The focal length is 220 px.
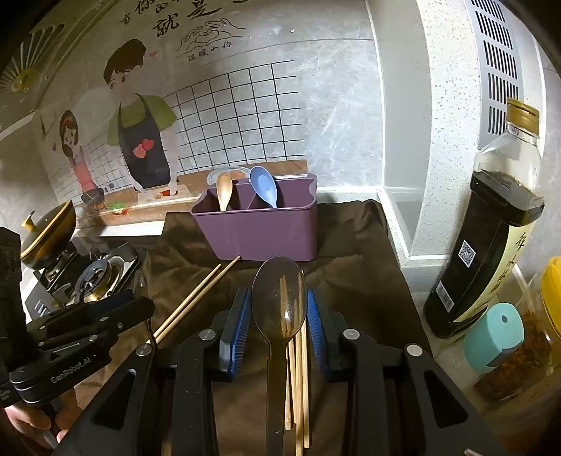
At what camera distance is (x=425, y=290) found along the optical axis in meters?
0.247

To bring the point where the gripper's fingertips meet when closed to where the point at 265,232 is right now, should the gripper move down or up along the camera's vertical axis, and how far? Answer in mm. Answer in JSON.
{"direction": "up", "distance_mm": 45}

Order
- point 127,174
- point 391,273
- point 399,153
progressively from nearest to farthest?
1. point 391,273
2. point 399,153
3. point 127,174

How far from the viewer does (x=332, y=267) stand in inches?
12.04

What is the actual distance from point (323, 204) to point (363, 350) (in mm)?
374

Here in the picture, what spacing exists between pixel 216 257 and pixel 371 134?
0.359 metres

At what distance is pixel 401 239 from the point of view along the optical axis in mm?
270

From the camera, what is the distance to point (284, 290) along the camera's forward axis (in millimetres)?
121

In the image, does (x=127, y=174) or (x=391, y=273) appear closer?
(x=391, y=273)

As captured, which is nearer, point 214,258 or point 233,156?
point 214,258

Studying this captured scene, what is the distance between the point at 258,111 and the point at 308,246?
259mm

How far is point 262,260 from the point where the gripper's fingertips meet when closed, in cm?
22.6

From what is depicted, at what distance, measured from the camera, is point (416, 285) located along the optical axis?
9.72 inches

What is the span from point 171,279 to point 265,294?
291 mm

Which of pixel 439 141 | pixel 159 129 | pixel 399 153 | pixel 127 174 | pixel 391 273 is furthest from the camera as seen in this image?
pixel 127 174

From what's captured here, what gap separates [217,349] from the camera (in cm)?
7.5

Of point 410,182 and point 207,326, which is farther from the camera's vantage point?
point 207,326

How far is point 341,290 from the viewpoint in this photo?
27.9cm

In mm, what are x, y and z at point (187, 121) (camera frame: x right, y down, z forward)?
(-192, -243, 373)

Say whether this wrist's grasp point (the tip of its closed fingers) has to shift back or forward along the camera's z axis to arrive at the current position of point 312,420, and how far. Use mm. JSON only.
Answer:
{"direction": "forward", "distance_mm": 27}

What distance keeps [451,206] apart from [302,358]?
0.240 m

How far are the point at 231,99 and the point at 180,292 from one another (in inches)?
13.96

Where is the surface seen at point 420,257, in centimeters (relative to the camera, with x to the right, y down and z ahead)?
(18.3, 2.5, 23.6)

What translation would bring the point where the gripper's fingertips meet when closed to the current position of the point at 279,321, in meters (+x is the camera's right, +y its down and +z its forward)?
(-0.001, 0.009, -0.017)

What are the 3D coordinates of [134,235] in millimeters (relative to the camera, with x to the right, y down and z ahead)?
(-413, -8, 517)

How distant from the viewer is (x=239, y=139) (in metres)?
0.387

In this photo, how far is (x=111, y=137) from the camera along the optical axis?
414 millimetres
